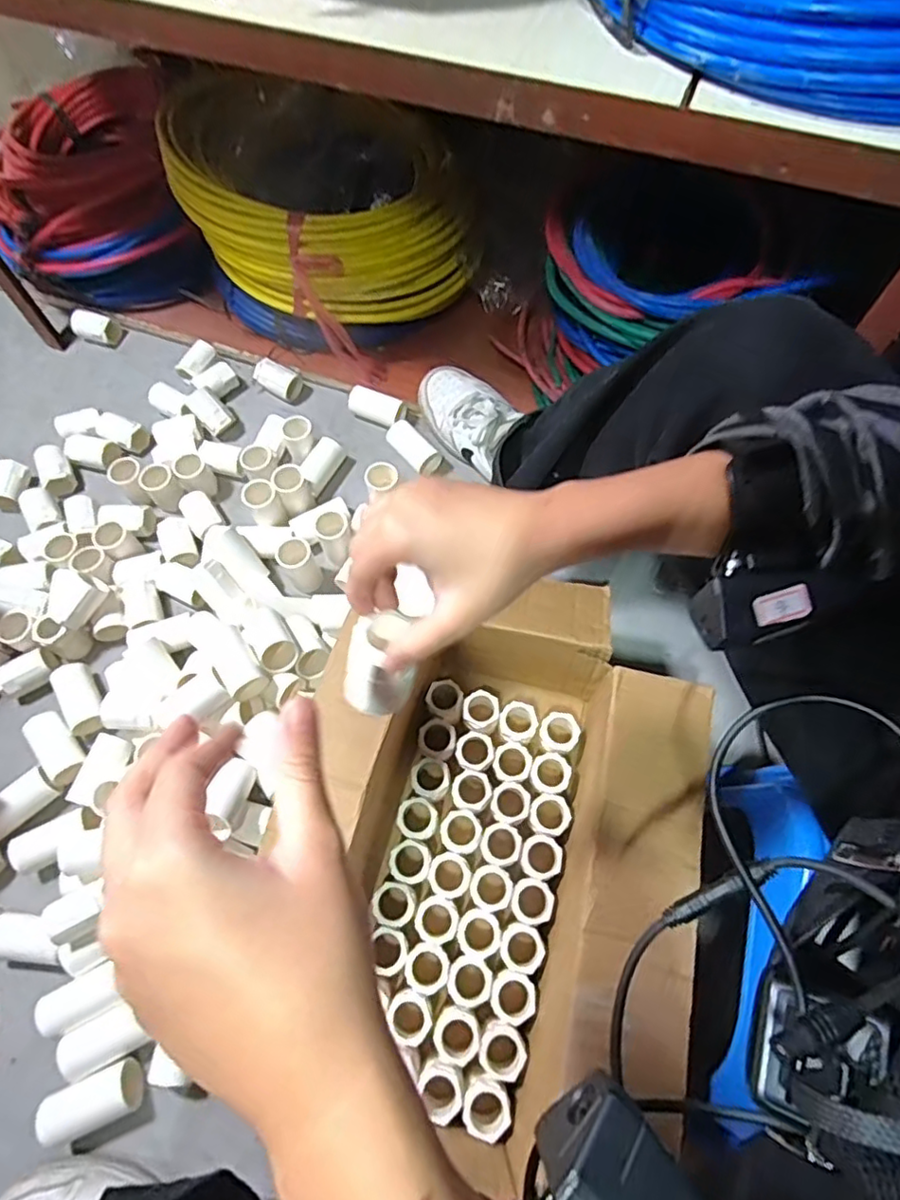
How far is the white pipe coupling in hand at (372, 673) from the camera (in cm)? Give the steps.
Edge pixels: (388, 612), (374, 716)
True span: about 5.8 cm
Span in pixels = sqrt((388 - 374)^2 + (716 - 612)^2) = 105 px
Focal length: about 610 px
Depth = focal length * true span / span in pixels = 610 * 5.8 / 105 = 33.7 cm
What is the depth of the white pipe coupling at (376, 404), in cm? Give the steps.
Edge pixels: (348, 395), (405, 417)
True span: about 7.9 cm
Span in pixels = sqrt((405 - 348)^2 + (417 - 395)^2) = 61 px
Depth = focal length * true span / span in pixels = 610 * 7.9 / 61 = 79.0 cm
